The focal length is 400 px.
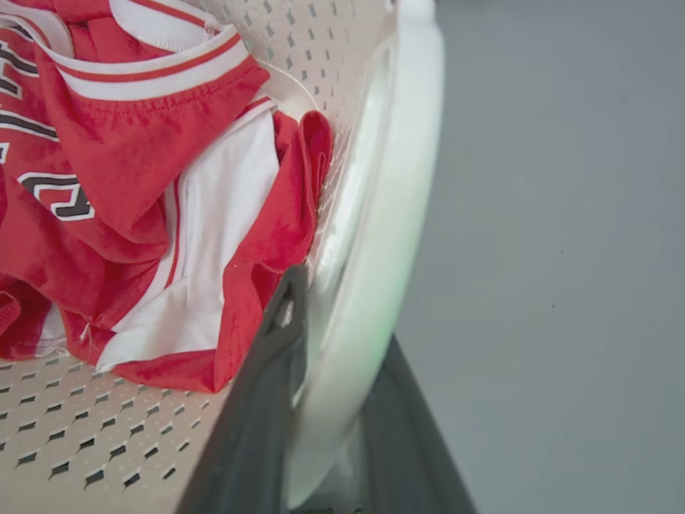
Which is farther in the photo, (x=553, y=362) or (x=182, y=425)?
(x=553, y=362)

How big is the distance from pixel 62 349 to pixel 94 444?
0.065m

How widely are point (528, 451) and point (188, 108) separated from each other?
0.367 meters

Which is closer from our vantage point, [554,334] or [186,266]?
[186,266]

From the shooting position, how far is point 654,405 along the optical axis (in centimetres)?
35.3

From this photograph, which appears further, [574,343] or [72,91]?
[574,343]

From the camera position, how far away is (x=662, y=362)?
35.5 cm

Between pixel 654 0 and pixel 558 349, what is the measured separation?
0.397m

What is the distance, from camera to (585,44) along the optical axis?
0.406 metres

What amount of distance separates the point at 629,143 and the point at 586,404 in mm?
246

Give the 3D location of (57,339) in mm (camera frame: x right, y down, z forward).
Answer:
(-150, 43, 196)

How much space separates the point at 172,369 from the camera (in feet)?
0.638

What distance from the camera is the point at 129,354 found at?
0.185m

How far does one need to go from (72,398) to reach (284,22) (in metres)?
0.198

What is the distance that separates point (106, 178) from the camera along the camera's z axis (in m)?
0.171

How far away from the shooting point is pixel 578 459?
345 millimetres

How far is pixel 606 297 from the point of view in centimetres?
35.3

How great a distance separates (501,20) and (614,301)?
0.285 metres

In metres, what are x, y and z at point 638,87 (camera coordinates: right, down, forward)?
(0.296, -0.170, 0.406)

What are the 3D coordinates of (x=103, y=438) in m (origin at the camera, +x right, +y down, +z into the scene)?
(-0.101, 0.076, 0.159)

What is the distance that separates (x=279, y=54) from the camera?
199 millimetres
